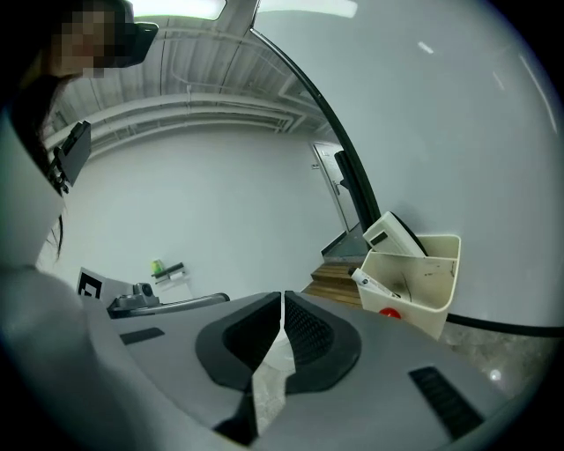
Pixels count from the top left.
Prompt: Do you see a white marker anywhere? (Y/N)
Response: Y

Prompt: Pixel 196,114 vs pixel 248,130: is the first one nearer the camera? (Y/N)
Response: Y

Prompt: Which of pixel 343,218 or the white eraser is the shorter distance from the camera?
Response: white eraser

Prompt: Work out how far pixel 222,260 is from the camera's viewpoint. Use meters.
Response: 1.21

